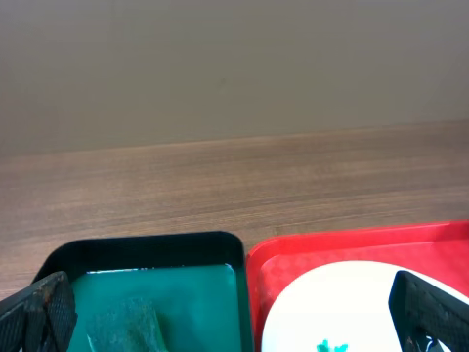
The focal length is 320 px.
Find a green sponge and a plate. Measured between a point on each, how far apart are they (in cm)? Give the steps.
Green sponge: at (122, 328), depth ~ 26.3 cm
Plate: at (331, 306), depth ~ 27.5 cm
Gap across the image ~ 17.8 cm
Depth gap = 27.5 - 26.3 = 1.2 cm
Total distance = sqrt(gap across the image**2 + depth gap**2) = sqrt(17.8**2 + 1.2**2) = 17.8 cm
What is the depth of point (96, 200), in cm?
44.6
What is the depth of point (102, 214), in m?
0.418
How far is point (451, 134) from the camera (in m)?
0.581
